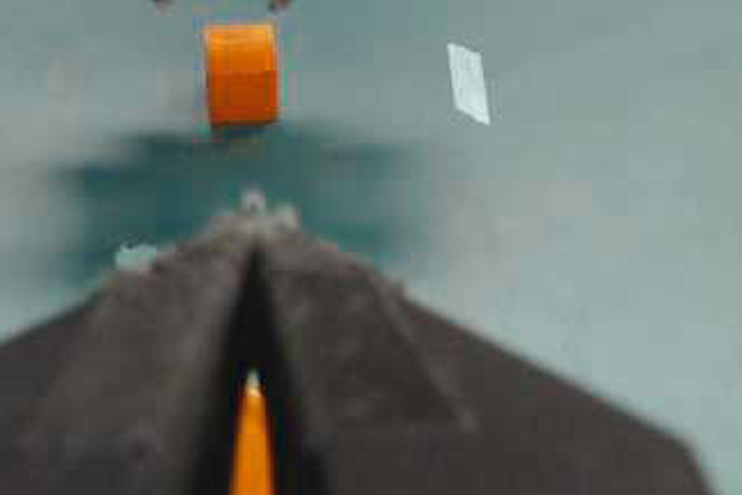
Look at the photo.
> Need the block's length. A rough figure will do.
My estimate is 0.04 meters.
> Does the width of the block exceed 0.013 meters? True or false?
true
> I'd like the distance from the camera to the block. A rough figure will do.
Somewhere near 0.47 meters.
